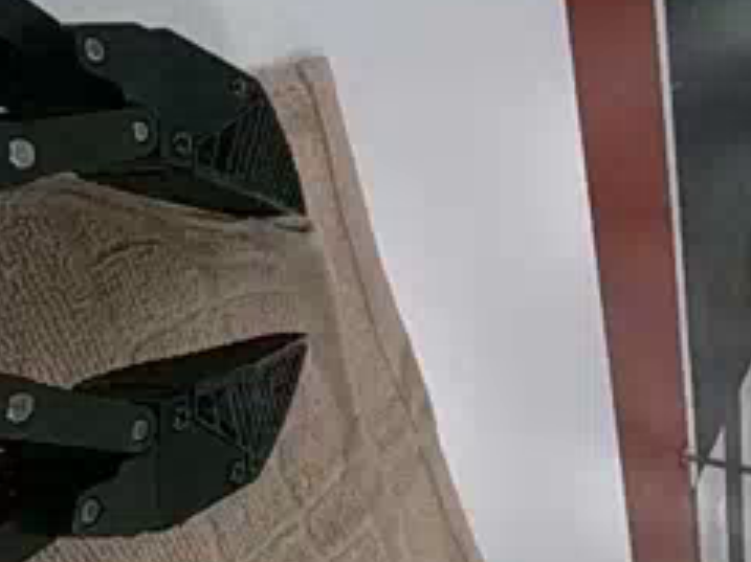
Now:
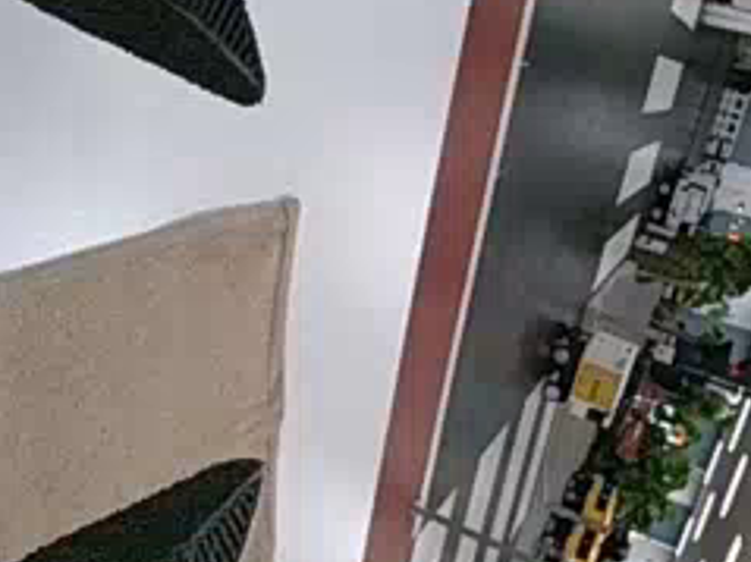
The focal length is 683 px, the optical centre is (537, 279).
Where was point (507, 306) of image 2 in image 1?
[722, 228]
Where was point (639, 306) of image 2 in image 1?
out of view
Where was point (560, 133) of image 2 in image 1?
[727, 25]
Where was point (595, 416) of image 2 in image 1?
out of view
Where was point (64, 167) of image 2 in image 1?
out of view
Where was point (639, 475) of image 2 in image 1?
out of view
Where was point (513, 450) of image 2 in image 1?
out of view
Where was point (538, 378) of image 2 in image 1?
out of view
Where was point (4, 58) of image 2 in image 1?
out of view
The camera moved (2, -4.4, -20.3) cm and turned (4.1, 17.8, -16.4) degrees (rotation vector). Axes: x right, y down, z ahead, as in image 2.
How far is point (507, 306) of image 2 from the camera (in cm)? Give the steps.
Match in image 1: (722, 228)
Lens distortion: small
Corrected for the turn = (722, 228) rotated by (-4.1, -17.8, 16.4) degrees = (508, 300)
Parallax in y = 300 - 306 = -6 px, too small to triangulate
Depth by eye ≈ 434.5 cm
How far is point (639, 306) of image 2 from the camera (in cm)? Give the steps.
Match in image 1: out of view, so can't triangulate
Depth by eye ≈ 885.8 cm
